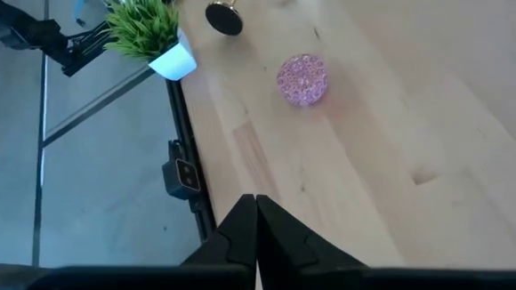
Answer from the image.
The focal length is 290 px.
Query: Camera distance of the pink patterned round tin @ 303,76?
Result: Roughly 0.363 meters
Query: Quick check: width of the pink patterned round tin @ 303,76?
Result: Roughly 0.062 meters
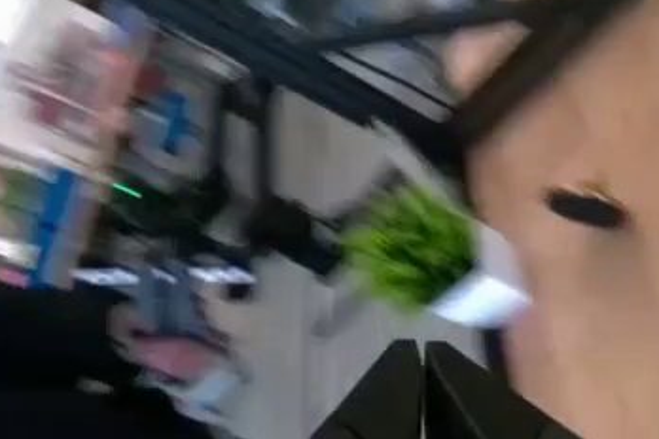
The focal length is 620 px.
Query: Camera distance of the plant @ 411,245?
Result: Roughly 0.483 meters
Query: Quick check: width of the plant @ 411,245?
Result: Roughly 0.094 meters
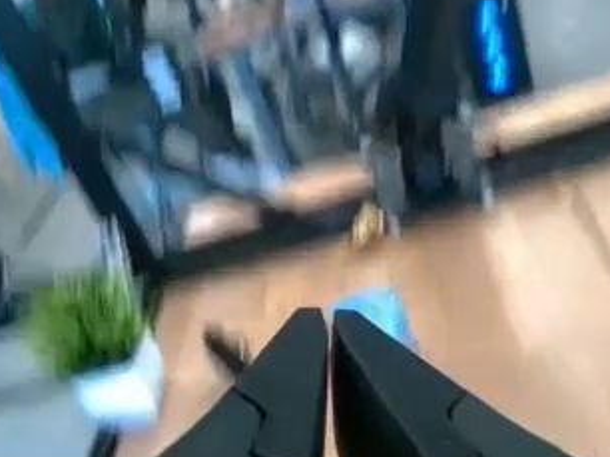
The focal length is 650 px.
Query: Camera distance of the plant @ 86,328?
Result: Roughly 0.573 meters
